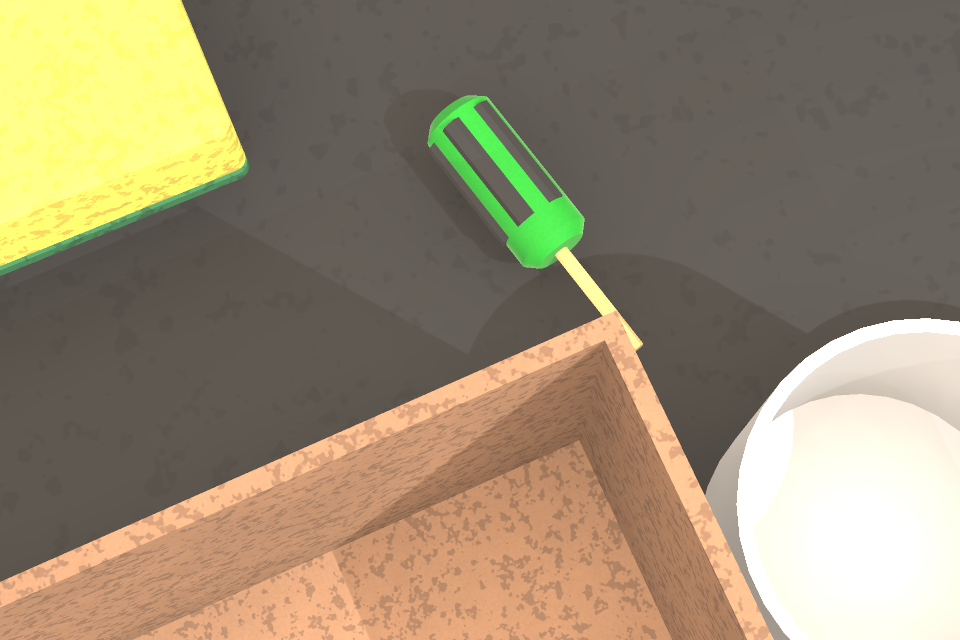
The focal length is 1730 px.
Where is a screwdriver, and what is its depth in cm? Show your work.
Location: (512, 190)
Edges: (446, 108), (638, 348)
Size in pixels = sqrt((638 - 446)^2 + (348 - 108)^2) = 307 px
True size: about 7.8 cm
Distance from the camera = focal length * true size / size in pixels = 1730 * 7.8 / 307 = 44.0 cm
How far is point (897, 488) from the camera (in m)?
0.434
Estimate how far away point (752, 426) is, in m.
0.370
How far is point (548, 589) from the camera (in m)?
0.430
